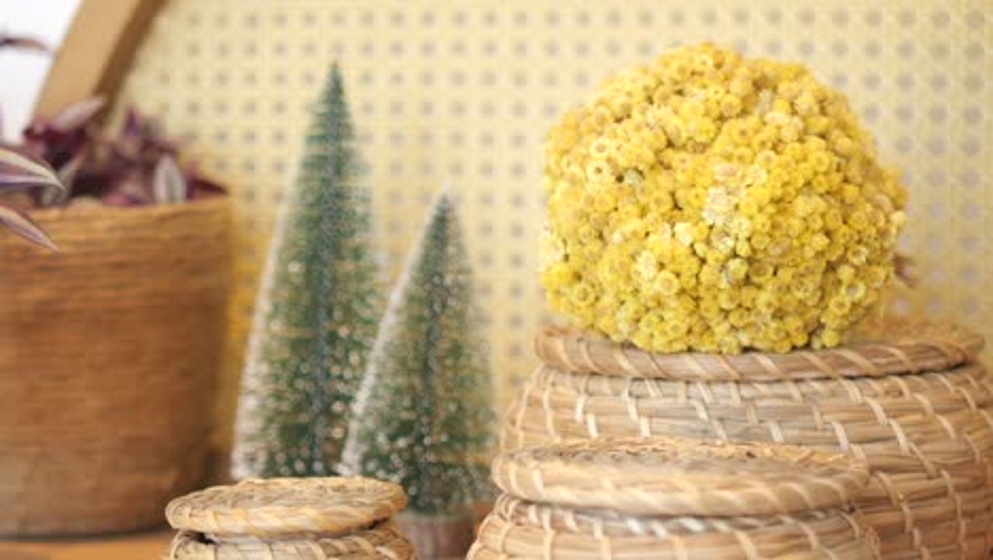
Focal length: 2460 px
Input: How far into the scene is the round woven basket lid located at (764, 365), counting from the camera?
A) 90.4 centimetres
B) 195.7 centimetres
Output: A
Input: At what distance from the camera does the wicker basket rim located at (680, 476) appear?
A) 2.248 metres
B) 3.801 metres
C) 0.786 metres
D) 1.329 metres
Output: C
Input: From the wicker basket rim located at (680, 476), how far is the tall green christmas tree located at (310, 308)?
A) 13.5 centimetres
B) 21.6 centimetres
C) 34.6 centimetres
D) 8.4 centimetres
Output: C
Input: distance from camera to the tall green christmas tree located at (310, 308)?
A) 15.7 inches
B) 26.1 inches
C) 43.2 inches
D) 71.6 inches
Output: C
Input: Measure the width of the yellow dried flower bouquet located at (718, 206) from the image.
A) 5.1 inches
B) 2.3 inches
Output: A
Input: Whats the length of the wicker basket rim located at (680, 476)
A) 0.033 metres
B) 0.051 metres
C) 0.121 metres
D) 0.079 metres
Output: C
